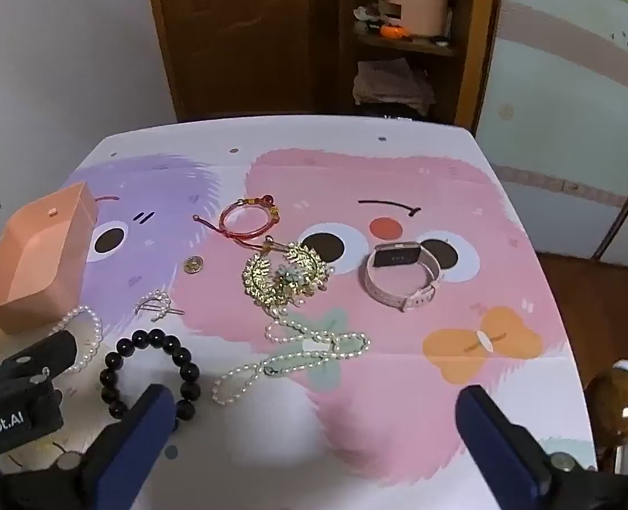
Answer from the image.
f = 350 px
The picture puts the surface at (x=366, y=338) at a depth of 261 mm.
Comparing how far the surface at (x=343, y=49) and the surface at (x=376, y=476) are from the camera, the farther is the surface at (x=343, y=49).
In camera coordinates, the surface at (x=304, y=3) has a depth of 1211 mm.
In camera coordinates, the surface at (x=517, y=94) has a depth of 802 mm.
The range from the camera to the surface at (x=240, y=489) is 184 mm.
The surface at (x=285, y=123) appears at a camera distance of 524 mm.
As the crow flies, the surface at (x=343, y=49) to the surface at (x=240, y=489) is 1585 mm.
